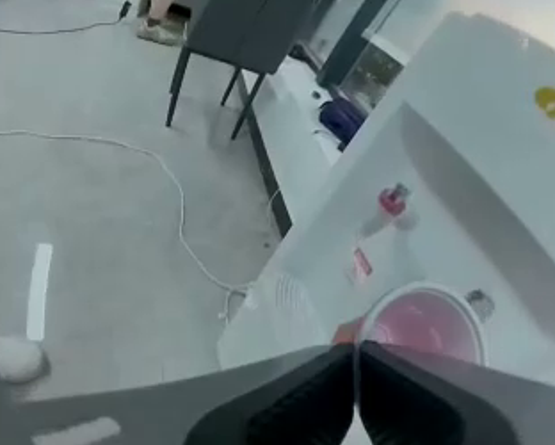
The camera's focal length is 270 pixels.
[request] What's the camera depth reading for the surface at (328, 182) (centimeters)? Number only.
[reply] 30.2
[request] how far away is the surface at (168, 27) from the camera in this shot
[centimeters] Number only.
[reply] 195.6
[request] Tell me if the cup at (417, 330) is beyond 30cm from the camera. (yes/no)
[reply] No.
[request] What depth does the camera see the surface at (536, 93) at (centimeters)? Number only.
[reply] 10.8
